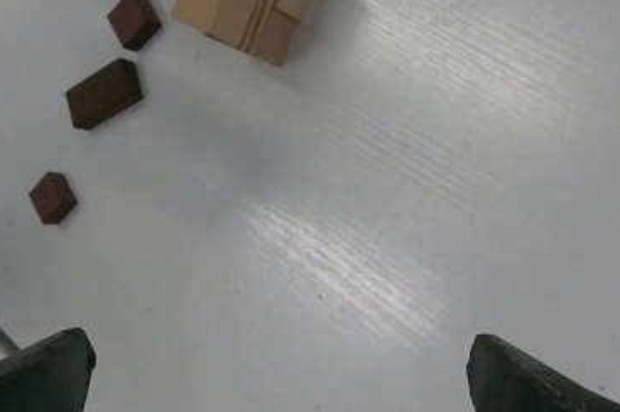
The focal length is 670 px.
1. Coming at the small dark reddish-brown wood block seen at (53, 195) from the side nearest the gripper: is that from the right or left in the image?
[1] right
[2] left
[1] right
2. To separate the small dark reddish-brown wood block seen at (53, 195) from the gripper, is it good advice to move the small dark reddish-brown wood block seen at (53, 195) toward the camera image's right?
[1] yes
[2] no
[2] no
